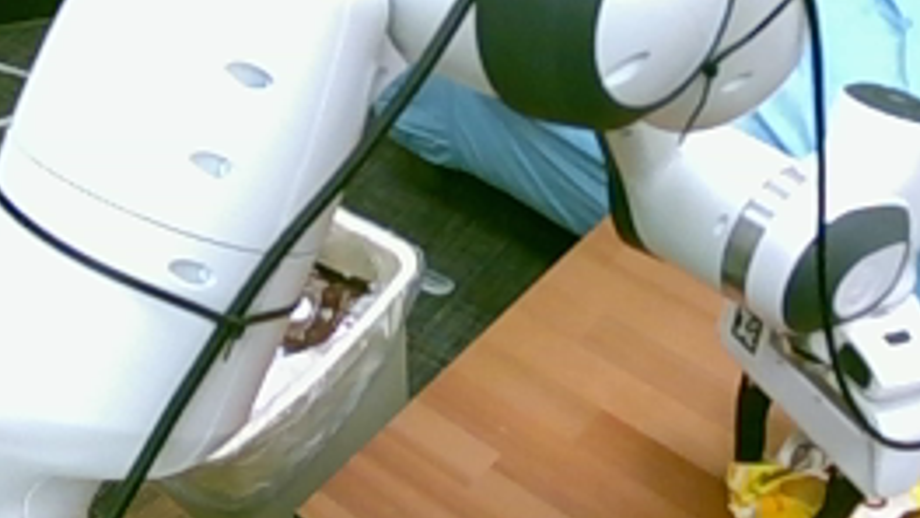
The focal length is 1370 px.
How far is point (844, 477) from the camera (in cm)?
94.0
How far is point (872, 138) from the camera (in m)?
0.816
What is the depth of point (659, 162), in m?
0.827
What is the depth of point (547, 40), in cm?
42.7
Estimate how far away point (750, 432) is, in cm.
104.0
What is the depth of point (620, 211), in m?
0.856
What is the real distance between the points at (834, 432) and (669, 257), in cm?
18.8
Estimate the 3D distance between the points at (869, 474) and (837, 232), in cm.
20.4
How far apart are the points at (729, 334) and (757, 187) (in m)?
0.246
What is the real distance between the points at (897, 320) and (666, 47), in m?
0.510
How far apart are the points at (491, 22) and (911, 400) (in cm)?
54.2
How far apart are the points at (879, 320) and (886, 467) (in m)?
0.095
